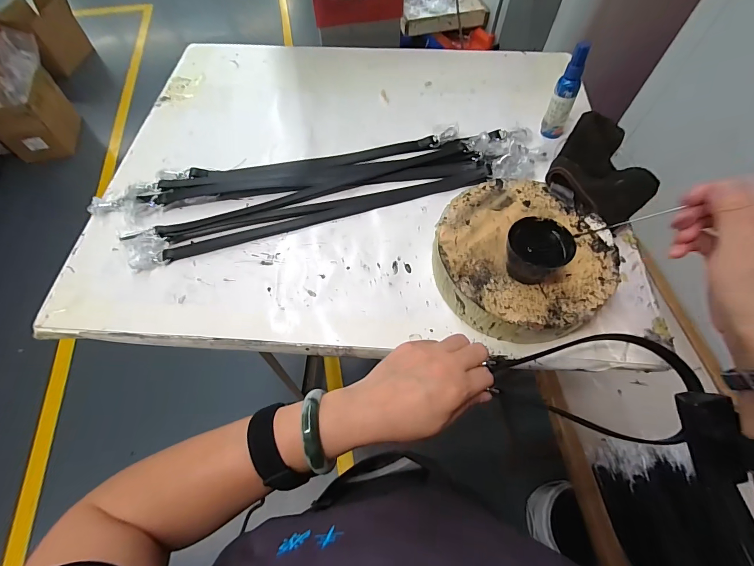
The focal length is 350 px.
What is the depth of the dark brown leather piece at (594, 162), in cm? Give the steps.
Opposite edges: (565, 142), (652, 197)
Real span ≈ 13.2 cm
Span in pixels = sqrt((652 - 565)^2 + (197 - 142)^2) = 103 px
Depth = focal length * real span / span in pixels = 350 * 13.2 / 103 = 44.9 cm
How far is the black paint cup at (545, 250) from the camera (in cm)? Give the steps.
Opposite edges: (506, 249), (576, 249)
Real span ≈ 7.4 cm
Span in pixels = 576 - 506 = 70 px
Depth = focal length * real span / span in pixels = 350 * 7.4 / 70 = 37.0 cm
